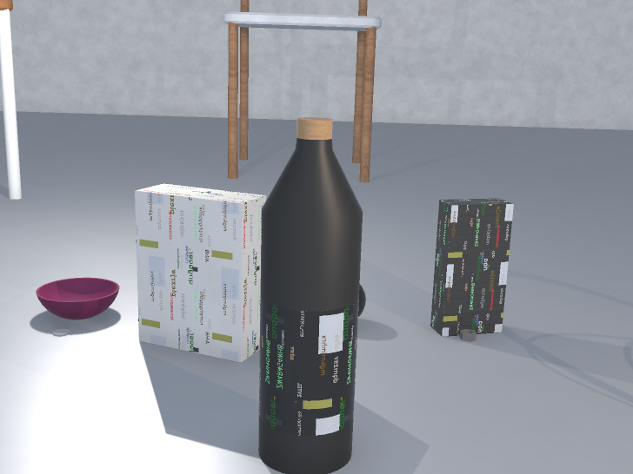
depth at pixel [127, 287]:
118.0 cm
pixel [295, 436] camera distance:
66.6 cm
estimated depth of the bowl at [77, 293]:
109.6 cm
